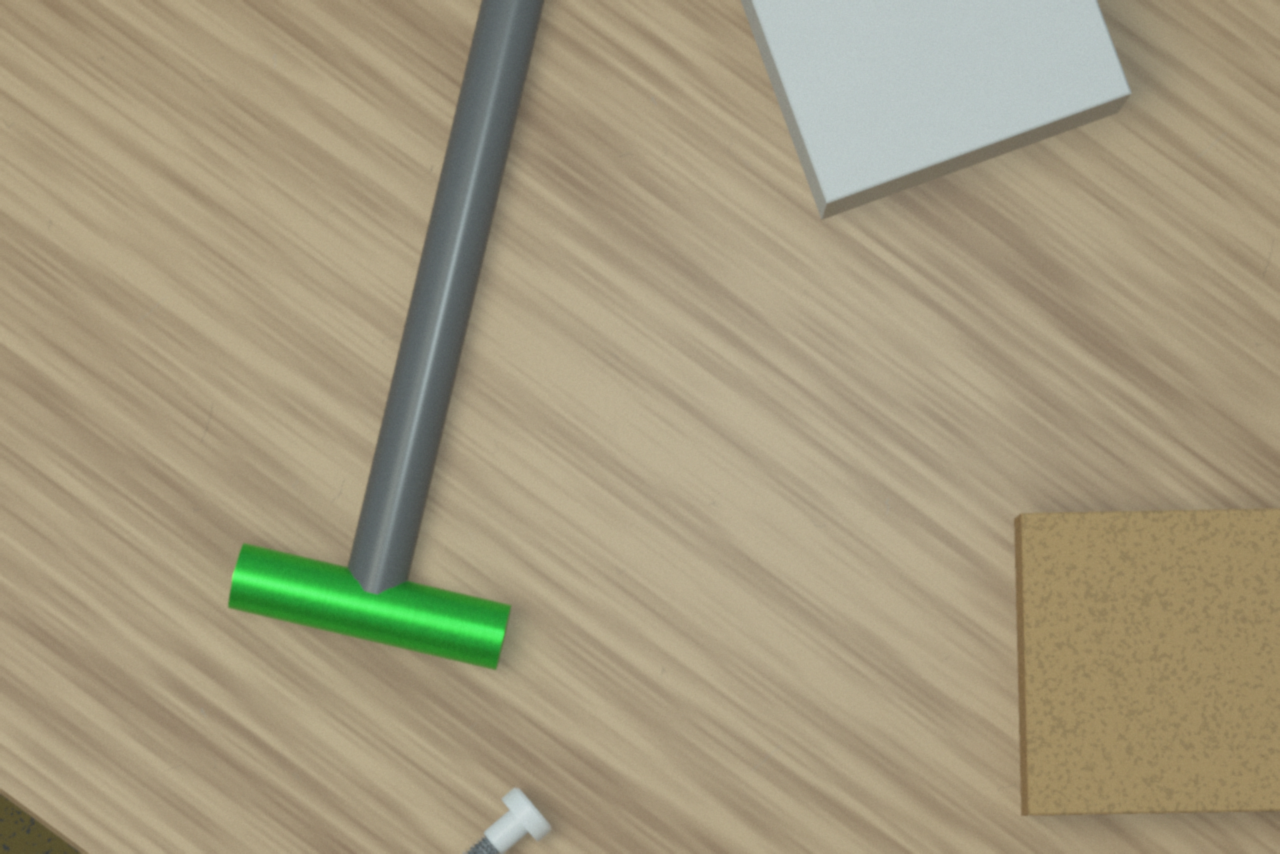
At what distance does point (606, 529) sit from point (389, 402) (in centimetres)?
10.2

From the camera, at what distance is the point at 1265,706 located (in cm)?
201.5

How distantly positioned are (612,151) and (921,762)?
0.908 feet

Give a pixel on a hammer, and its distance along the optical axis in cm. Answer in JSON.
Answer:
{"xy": [419, 395], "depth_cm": 203.7}

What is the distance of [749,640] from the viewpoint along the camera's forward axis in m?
2.06

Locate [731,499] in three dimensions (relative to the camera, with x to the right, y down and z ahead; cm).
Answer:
(3.7, 2.9, 206.0)

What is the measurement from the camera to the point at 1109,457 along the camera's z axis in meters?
2.06

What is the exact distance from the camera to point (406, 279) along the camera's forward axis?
6.780ft

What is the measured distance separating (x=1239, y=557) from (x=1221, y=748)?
7.6 centimetres

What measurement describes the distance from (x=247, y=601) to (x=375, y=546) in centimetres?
5.6

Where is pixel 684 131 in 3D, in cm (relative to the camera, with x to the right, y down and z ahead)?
(1.8, -12.0, 207.2)

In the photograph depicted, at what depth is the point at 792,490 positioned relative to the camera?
81.10 inches

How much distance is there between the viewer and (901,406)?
81.22 inches

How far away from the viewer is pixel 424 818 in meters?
2.05

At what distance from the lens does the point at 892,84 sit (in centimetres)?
201.6
